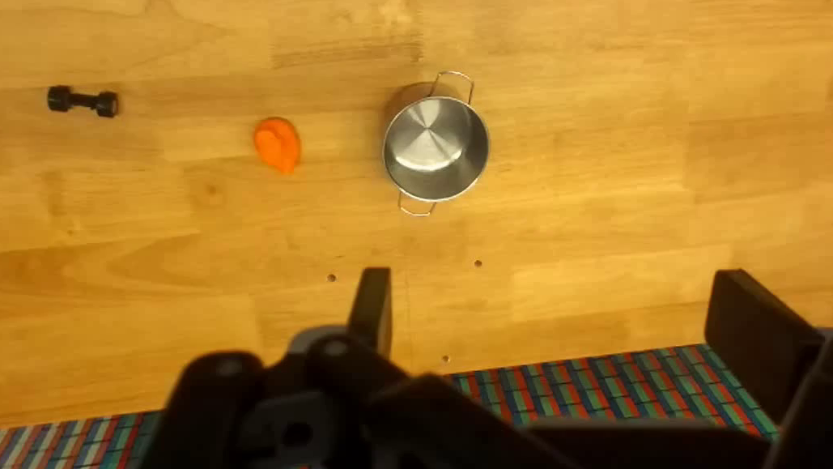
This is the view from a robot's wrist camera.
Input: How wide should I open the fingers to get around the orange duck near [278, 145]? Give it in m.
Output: approx. 0.041 m
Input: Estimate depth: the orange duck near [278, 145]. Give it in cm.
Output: approx. 52.2 cm
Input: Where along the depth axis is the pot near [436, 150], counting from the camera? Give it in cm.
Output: approx. 58.1 cm
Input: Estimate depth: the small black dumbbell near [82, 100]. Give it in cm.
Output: approx. 51.0 cm
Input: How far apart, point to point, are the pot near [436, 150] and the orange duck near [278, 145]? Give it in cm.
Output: approx. 15.1 cm
